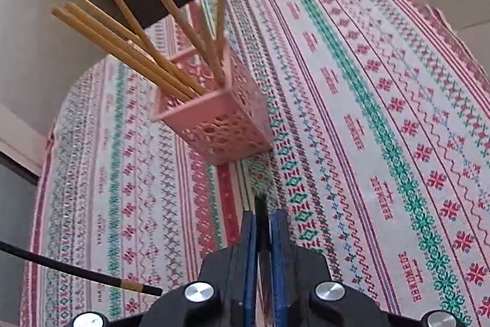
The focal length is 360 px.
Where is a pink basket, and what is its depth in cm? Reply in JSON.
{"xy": [227, 125], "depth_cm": 31.9}
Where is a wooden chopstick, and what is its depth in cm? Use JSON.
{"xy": [156, 54], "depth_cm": 32.2}
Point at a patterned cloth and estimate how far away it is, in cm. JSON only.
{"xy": [400, 166], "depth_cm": 29.3}
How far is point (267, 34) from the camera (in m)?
0.457
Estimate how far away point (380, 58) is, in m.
0.363
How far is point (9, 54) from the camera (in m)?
0.624
